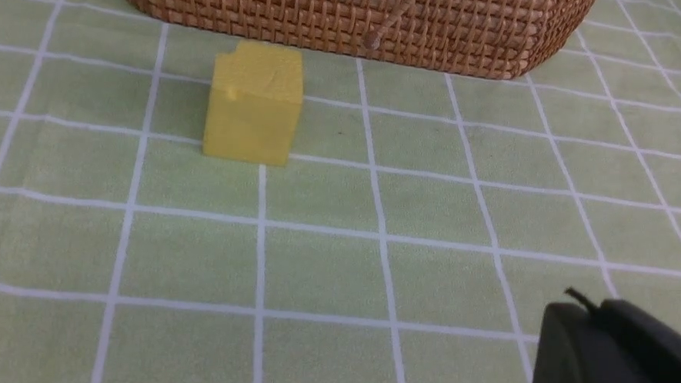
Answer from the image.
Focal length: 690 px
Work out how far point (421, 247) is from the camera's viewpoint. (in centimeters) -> Estimated at 28.4 cm.
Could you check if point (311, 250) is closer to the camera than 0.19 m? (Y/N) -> N.
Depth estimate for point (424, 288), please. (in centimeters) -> The camera is 26.9 cm from point (424, 288).
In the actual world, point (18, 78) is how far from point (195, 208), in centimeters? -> It comes to 9.5 cm.
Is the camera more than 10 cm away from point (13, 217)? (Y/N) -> Y.
